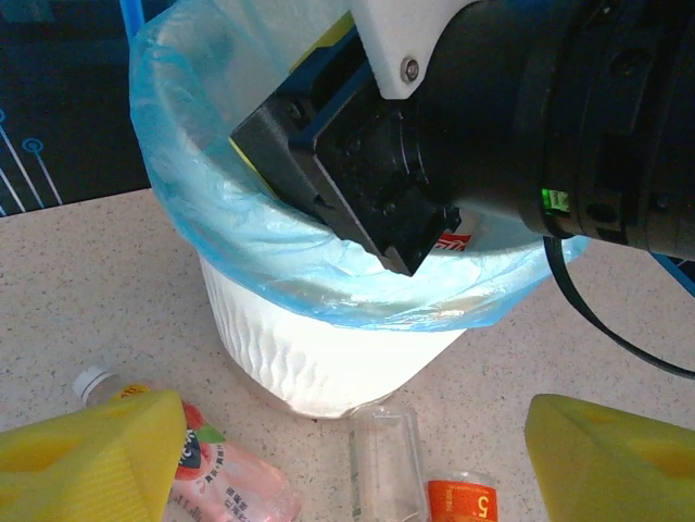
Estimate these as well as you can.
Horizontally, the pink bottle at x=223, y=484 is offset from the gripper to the left.
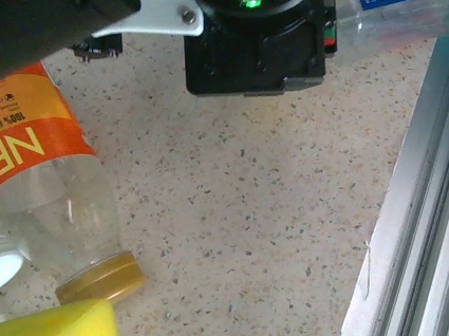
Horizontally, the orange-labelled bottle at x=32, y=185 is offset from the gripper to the left.
